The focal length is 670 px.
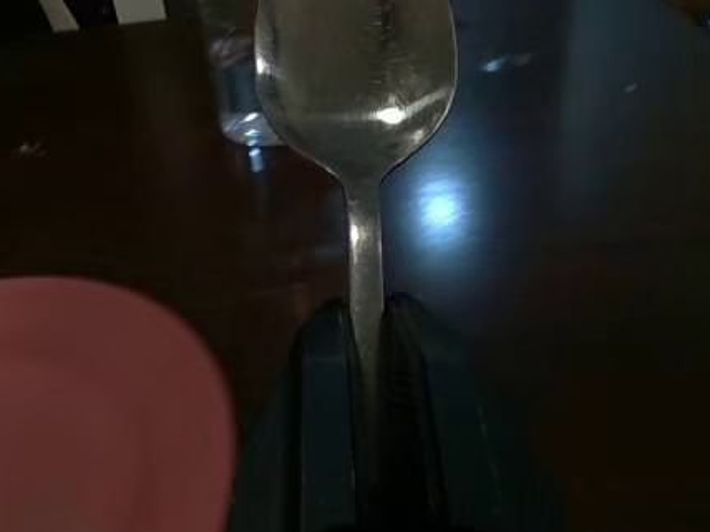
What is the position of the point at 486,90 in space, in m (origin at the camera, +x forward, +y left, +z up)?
(0.429, -0.083, 0.112)

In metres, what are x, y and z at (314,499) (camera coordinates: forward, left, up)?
(0.069, 0.004, -0.024)

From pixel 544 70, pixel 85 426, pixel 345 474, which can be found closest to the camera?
pixel 345 474

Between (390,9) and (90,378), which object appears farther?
(90,378)

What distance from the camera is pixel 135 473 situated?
20.6cm

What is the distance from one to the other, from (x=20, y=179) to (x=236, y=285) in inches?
7.14

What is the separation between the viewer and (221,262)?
30.6 cm

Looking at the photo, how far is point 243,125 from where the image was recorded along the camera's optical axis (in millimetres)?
384

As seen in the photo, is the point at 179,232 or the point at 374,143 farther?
the point at 179,232

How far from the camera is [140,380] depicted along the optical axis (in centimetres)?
22.7

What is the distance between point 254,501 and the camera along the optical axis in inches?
2.79

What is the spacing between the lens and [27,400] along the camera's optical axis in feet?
0.765

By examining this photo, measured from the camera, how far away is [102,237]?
1.073 ft

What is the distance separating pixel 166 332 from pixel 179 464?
0.175 ft

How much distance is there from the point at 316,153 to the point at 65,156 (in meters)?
0.319

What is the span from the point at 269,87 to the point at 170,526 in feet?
0.404

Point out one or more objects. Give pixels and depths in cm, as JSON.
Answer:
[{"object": "silver spoon", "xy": [354, 22], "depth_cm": 13.4}]

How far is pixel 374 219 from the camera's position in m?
0.124
